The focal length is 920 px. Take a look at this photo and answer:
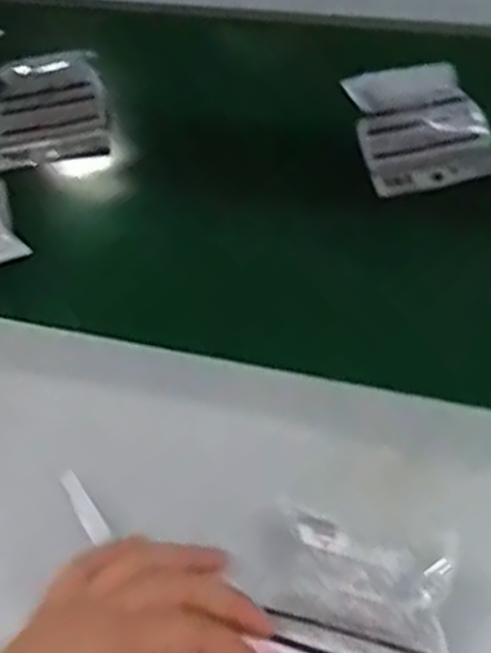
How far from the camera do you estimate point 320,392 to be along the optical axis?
557mm

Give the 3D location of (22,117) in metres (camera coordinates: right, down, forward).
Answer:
(-0.192, -0.179, 0.772)

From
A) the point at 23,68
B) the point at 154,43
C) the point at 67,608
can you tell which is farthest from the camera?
the point at 154,43

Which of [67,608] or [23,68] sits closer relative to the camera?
[67,608]

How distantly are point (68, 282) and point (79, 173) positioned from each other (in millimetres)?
158

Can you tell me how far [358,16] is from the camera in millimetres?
844

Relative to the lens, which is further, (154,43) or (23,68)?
(154,43)

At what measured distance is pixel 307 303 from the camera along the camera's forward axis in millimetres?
680

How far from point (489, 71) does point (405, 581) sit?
46.1 centimetres

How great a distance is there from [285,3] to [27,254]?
377 mm

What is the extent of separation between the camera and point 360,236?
26.81 inches

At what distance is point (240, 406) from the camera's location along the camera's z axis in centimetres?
55.6

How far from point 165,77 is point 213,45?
2.24 inches

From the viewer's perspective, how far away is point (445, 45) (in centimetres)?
78.8

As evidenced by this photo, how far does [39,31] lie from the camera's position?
849mm

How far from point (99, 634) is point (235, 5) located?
24.36 inches

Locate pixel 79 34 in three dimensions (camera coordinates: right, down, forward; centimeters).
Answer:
(-15.7, -27.5, 84.0)

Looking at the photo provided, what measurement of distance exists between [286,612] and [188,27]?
0.587 metres

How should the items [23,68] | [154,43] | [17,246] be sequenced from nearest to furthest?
1. [17,246]
2. [23,68]
3. [154,43]

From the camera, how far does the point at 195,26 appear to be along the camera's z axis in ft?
2.841

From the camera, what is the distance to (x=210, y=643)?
445mm

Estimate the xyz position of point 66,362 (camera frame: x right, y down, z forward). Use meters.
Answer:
(-0.114, 0.022, 0.591)
